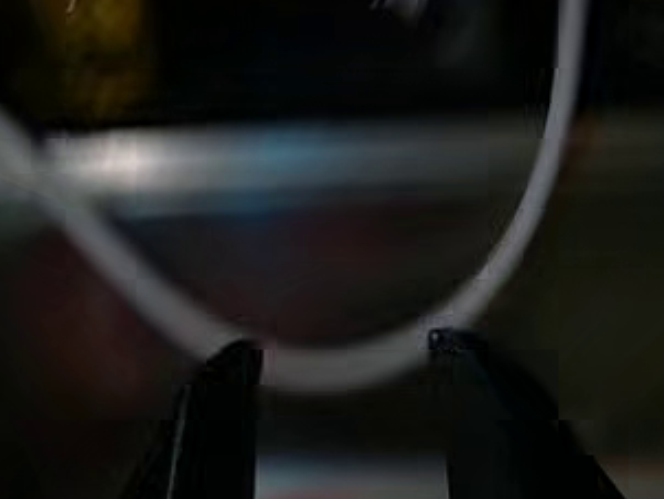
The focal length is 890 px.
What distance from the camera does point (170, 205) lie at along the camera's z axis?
0.422m

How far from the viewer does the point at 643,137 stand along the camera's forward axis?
0.405 m

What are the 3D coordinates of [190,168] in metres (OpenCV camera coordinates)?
(-0.069, -0.040, 0.427)

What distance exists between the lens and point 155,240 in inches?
16.84

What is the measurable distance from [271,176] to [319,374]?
0.331 ft

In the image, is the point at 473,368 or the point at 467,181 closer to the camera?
the point at 473,368

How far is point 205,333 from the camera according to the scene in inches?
16.56

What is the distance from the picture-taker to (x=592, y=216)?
1.346ft

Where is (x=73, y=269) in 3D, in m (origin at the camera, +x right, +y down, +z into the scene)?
(-0.123, 0.009, 0.415)

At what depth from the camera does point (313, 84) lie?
1.481ft

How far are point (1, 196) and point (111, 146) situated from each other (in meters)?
0.060

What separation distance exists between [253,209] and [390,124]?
0.250ft

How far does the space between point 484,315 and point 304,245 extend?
9.3 centimetres

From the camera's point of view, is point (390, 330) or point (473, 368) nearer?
point (473, 368)

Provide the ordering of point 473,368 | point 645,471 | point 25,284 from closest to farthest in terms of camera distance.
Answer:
point 473,368
point 25,284
point 645,471

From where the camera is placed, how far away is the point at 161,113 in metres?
0.443

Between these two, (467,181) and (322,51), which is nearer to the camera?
(467,181)

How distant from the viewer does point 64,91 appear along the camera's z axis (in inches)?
18.08

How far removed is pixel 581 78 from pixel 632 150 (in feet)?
0.148

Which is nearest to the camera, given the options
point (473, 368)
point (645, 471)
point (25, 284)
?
point (473, 368)

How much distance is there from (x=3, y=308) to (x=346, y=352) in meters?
0.169

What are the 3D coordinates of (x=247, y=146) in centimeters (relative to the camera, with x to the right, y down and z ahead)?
(-4.1, -5.0, 42.5)

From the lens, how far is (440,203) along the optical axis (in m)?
0.414
